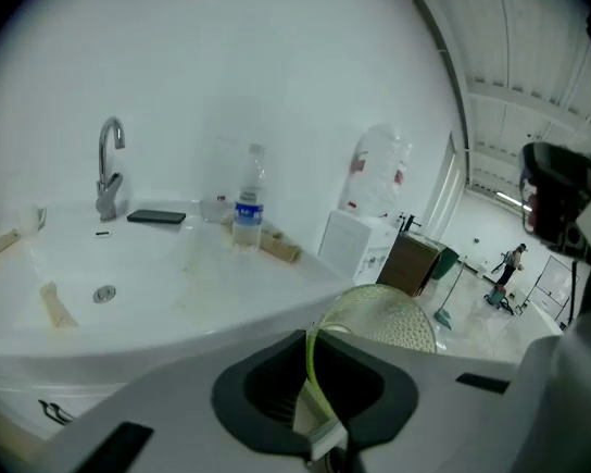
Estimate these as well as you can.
So is the pale green bowl at (389, 318) further from the camera than 20 centimetres, would you say?
1. Yes
2. No
2. No
Relative to the camera, is point (311, 235) farther off than point (322, 299)?
1. Yes
2. No
1. Yes
Out of point (414, 312) and the dark phone at (158, 219), which one is the farther away?
1. point (414, 312)
2. the dark phone at (158, 219)
2. the dark phone at (158, 219)
What's the camera's distance to point (184, 337)?
1. 15.2 centimetres
2. 10.3 centimetres
1. 15.2 centimetres
Tell me how far into the scene point (204, 175) sits, measured from the camera.
1. 122.3 centimetres
2. 78.4 centimetres
3. 50.2 centimetres
3. 50.2 centimetres
Next, the distance between the pale green bowl at (389, 318) and the dark phone at (158, 219).
1. 53.0 centimetres
2. 24.5 centimetres
1. 53.0 centimetres
What's the length of the vector from point (204, 175) to point (322, 299)?
1. 76.1 centimetres
2. 52.6 centimetres
2. 52.6 centimetres
does the camera sit more than 53 centimetres from point (422, 278)
1. Yes
2. No
1. Yes
